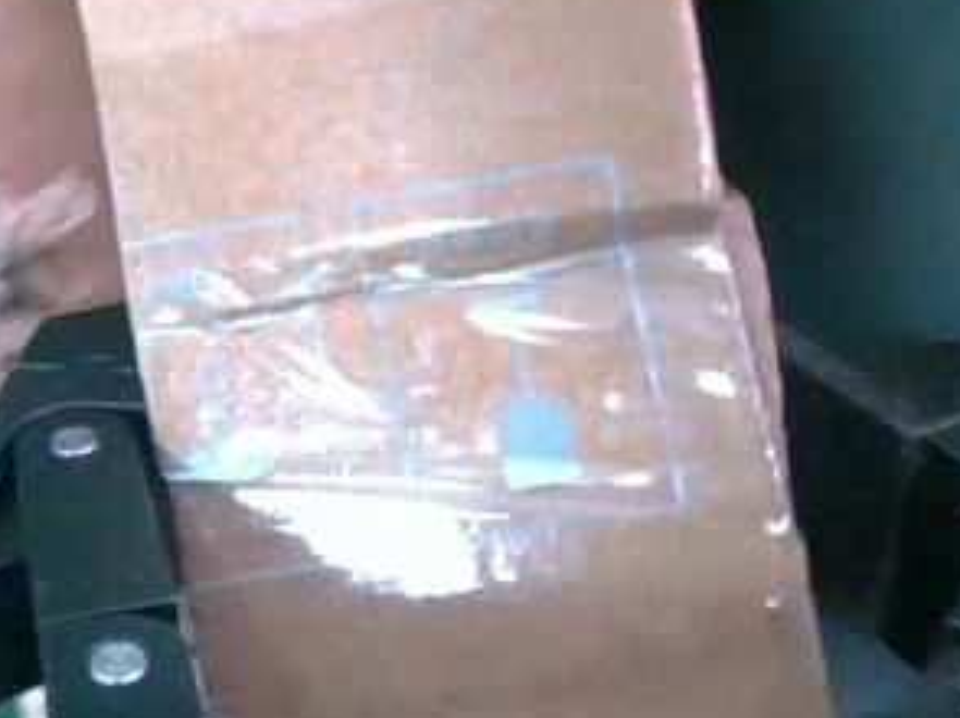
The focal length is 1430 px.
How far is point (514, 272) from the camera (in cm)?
12.1
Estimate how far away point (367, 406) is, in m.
0.123
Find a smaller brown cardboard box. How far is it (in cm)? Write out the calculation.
Pixel: (445, 298)
Edges: (170, 472), (761, 366)
Apparent span = √((761 - 170)² + (472 - 366)²) = 600 px
Physical span ≈ 5.2 cm
Depth = focal length · physical span / apparent span = 1430 · 5.2 / 600 = 12.4 cm
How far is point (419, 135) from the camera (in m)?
0.122
